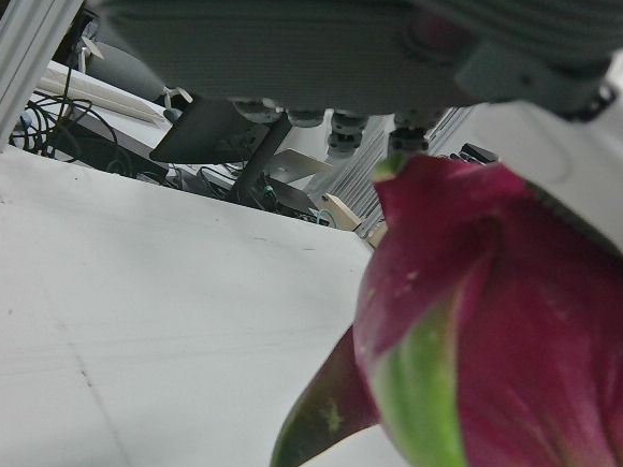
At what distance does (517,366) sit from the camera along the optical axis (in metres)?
0.095

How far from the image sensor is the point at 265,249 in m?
1.024

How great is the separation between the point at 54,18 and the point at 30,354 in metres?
0.417

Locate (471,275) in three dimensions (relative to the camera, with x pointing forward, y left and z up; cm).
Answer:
(10.2, -3.3, -0.9)

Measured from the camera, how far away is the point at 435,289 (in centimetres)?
10.5

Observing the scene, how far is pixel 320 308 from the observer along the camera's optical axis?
0.969 metres

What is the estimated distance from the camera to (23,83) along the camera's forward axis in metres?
0.639

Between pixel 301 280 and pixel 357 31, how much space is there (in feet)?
3.107

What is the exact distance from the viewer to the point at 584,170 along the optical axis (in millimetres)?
82

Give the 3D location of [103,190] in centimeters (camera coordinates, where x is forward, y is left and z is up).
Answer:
(78.3, 33.1, 6.8)

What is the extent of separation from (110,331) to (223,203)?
1.865ft

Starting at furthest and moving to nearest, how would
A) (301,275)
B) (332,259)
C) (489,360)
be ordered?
1. (332,259)
2. (301,275)
3. (489,360)

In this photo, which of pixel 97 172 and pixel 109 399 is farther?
pixel 97 172

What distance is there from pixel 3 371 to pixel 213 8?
45.3cm

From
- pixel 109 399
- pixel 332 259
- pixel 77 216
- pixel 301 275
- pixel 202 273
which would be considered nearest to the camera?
pixel 109 399

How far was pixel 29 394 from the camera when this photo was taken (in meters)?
0.423

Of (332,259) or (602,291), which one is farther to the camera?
(332,259)

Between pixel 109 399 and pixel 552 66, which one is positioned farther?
pixel 109 399

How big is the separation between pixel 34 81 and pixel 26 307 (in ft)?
1.062

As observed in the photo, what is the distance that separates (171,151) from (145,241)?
11.44 inches

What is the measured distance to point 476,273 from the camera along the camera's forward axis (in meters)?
0.102

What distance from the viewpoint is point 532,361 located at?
0.094m

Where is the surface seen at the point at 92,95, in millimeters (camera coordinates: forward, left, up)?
(1297, 578, 367)
